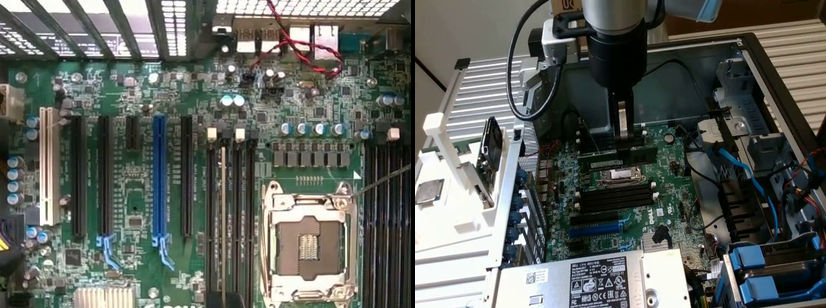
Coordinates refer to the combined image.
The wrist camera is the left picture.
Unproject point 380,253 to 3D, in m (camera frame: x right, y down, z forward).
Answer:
(0.138, 0.079, 0.265)

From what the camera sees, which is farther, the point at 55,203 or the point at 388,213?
the point at 388,213

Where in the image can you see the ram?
[224, 223]

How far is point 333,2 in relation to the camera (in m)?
0.217

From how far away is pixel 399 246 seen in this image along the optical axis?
0.270 meters

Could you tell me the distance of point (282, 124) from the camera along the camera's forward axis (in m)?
0.270

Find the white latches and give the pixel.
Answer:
[240, 133]

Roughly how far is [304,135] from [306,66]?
5.4 cm

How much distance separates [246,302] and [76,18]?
23.0 centimetres

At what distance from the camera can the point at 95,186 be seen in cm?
26.1

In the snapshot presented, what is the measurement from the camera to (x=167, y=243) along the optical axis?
261 millimetres

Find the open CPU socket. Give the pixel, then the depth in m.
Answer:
(307, 249), 0.267 m

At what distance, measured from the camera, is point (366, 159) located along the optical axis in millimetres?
272

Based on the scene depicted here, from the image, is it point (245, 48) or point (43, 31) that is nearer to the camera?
point (43, 31)

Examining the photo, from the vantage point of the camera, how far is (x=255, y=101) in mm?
271

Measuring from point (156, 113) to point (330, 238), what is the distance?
16.9 cm

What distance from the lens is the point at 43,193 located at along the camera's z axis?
9.64 inches

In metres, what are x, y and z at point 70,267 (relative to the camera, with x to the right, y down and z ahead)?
(-0.105, 0.089, 0.258)

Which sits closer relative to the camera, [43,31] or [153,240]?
[43,31]

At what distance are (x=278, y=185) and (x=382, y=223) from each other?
0.087 metres
